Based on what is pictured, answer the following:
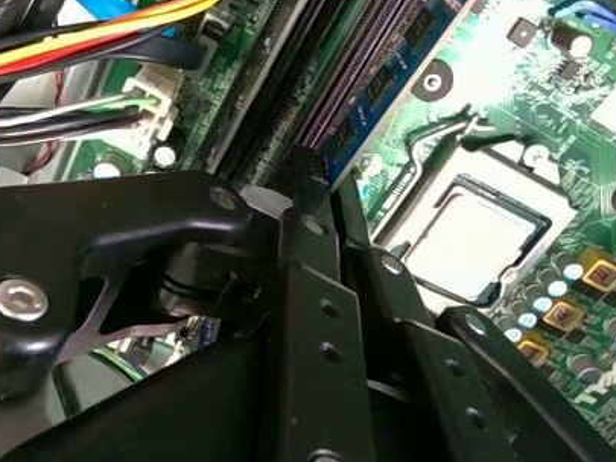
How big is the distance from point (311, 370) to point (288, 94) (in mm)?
100

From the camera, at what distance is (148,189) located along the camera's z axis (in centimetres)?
10.7

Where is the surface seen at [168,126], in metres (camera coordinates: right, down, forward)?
(-0.036, -0.026, 0.151)

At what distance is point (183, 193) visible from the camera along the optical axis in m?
0.11

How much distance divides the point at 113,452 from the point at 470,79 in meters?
0.14

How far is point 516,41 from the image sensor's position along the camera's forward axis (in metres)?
0.16

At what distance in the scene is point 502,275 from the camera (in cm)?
19.6

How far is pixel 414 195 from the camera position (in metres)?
0.18

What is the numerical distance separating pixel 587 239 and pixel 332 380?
144 mm

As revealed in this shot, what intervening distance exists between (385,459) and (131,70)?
120mm

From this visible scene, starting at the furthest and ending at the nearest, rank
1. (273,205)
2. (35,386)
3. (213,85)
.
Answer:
(213,85)
(273,205)
(35,386)

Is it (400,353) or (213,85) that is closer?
(400,353)

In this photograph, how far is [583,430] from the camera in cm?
10.6

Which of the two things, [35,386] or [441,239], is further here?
[441,239]

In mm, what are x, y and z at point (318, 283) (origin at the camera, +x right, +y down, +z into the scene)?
(2, 9, 103)

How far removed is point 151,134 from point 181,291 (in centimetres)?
5.5

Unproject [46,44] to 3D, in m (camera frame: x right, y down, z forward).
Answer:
(-0.050, -0.036, 0.112)

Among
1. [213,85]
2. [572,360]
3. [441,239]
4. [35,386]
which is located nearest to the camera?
[35,386]

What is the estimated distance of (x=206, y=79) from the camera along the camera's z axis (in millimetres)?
165

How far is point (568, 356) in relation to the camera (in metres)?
0.22

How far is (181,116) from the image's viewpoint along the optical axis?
16.8 cm

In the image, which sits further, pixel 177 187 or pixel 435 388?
pixel 177 187

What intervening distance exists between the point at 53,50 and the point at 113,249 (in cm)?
4.7
